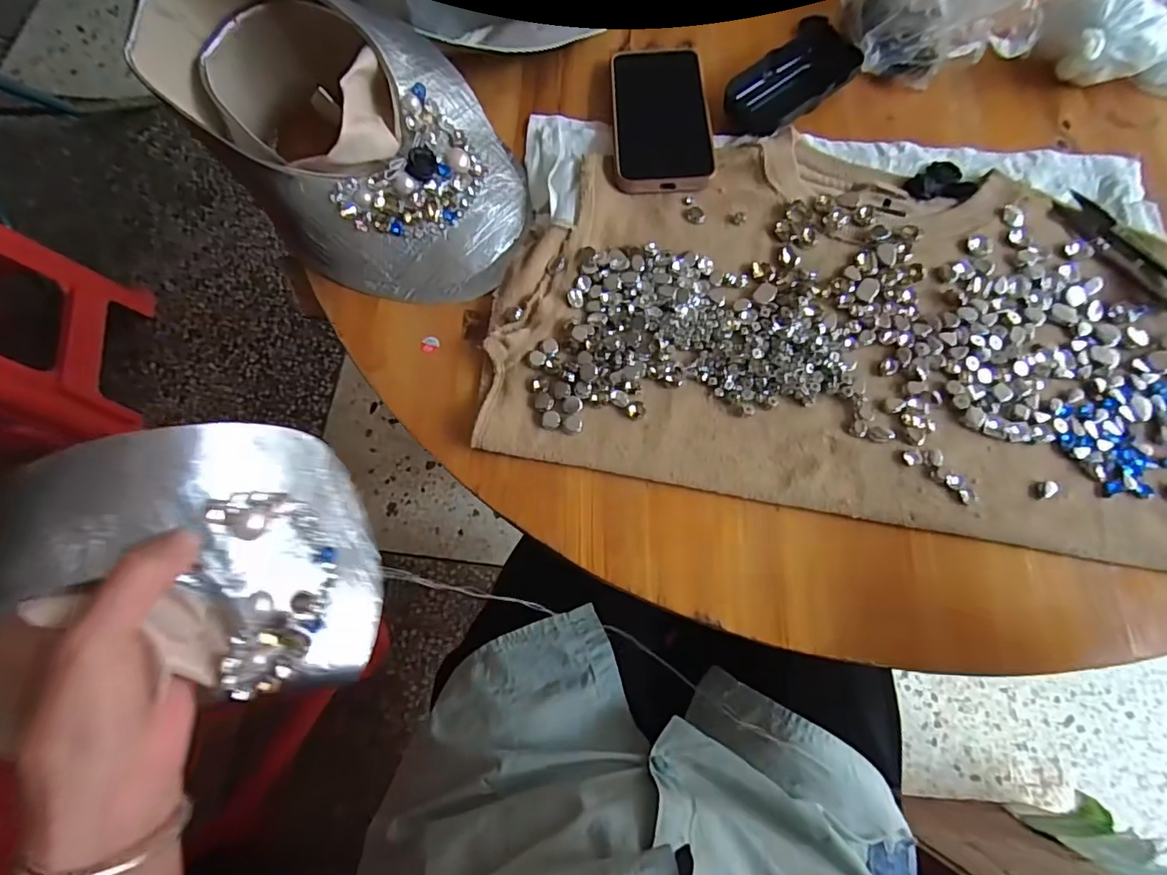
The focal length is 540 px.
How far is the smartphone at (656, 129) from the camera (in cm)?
40.8
